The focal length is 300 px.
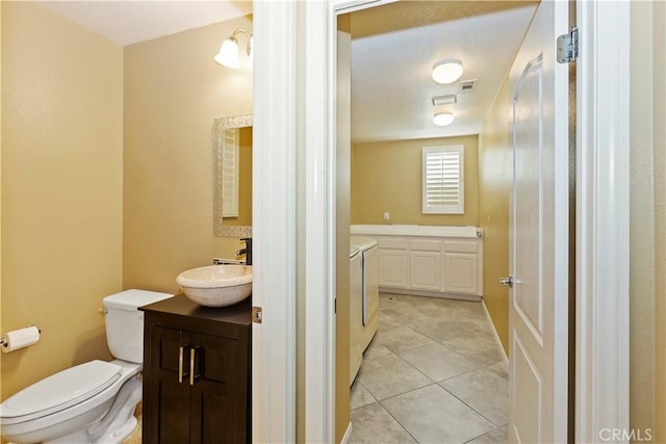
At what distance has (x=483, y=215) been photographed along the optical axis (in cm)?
380

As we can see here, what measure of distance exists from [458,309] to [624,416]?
334 cm

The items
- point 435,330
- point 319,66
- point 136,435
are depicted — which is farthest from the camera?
point 435,330

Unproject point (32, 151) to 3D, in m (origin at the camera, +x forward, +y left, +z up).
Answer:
(1.67, 1.68, 0.40)

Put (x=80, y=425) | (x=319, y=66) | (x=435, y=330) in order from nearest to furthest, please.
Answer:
(x=319, y=66)
(x=80, y=425)
(x=435, y=330)

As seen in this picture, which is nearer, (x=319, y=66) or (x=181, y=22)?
(x=319, y=66)

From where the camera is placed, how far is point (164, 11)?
1696mm

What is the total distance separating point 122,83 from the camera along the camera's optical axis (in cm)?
205

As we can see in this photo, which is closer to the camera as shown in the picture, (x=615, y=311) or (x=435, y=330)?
(x=615, y=311)

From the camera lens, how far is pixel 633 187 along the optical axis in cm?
73

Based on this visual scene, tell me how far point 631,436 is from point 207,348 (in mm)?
1302

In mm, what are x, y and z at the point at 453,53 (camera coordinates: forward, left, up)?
(2059, -832, 1167)

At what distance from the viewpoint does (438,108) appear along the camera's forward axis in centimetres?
316

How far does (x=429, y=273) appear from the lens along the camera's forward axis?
430 centimetres

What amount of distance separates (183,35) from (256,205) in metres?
1.55

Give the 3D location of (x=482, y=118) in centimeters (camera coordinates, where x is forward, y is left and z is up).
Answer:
(352, -177, 123)

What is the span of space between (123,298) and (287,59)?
5.63 ft

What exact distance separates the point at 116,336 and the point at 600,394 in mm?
2231

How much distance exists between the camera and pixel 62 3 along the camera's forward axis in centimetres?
167

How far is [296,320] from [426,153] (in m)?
4.19

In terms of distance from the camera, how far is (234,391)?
1118 mm

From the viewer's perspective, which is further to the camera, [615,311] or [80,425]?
[80,425]

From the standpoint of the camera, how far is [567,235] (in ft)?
2.75
